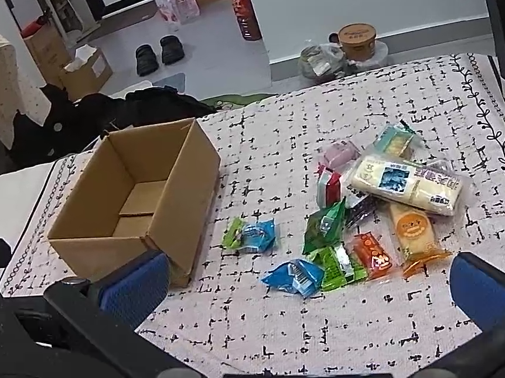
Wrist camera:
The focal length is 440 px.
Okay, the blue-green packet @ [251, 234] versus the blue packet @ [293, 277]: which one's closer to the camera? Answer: the blue packet
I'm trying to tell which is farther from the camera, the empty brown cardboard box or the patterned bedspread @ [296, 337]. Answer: the empty brown cardboard box
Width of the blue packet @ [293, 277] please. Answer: ~0.051 metres
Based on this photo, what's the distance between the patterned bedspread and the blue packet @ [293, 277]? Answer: ~0.061 metres
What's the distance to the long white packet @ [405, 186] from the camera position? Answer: ~0.441 metres
